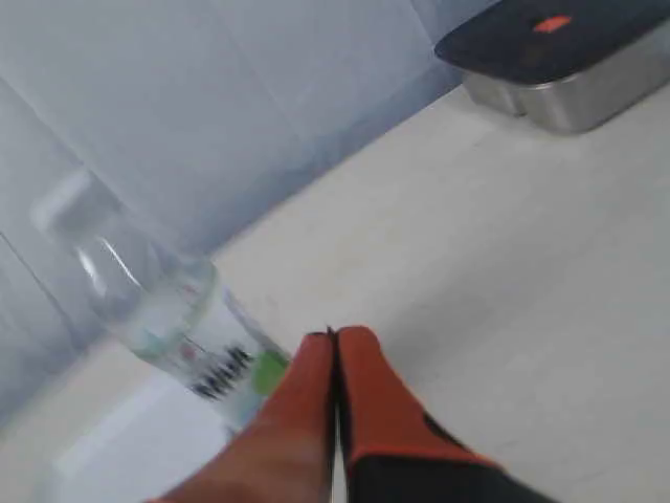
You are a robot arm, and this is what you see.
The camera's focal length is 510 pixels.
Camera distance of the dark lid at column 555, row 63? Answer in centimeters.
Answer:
Approximately 46.6 centimeters.
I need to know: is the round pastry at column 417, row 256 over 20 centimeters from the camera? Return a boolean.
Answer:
I'd need a view that shows the round pastry, and this one doesn't.
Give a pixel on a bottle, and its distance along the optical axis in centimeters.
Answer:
column 169, row 308, 30.0 centimeters
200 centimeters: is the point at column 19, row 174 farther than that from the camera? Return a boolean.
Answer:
False
